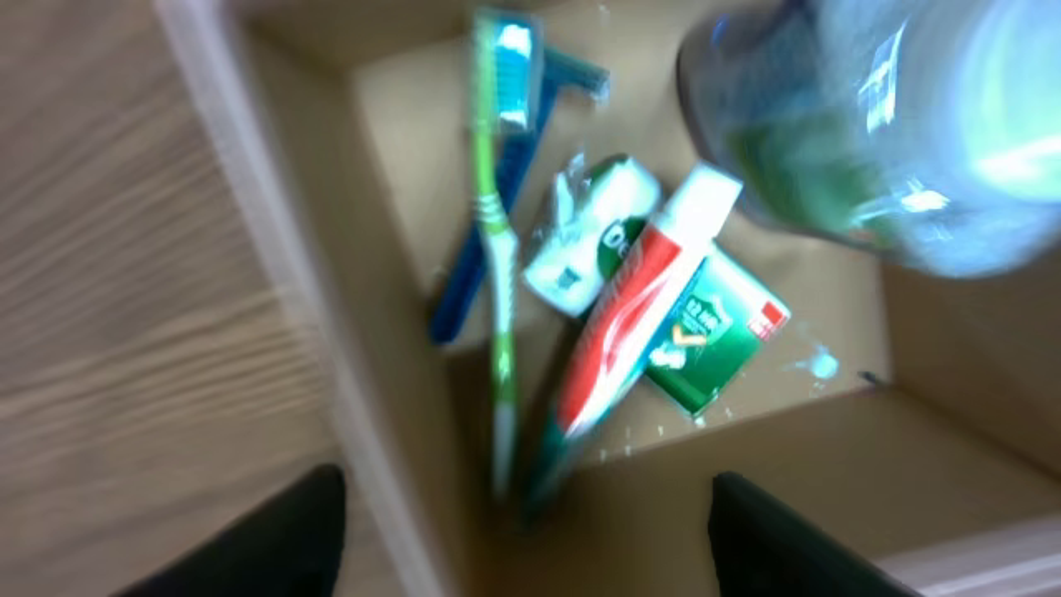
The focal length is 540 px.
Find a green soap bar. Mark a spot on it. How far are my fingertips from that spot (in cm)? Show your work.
Where the fingertips would meet: pixel (527, 490), depth ≈ 9.5 cm
Green soap bar: pixel (726, 315), depth ≈ 19.5 cm
Forward = object depth - fingertip depth = 19.5 - 9.5 = 10.0 cm
Right of the fingertips ≈ 7.1 cm
Down from the fingertips ≈ -2.8 cm
Distance = √(forward² + right² + down²) = √(10.0² + 7.1² + (-2.8)²) = 12.6 cm
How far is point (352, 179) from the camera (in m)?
0.167
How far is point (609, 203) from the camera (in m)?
0.183
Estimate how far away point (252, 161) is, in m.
0.108
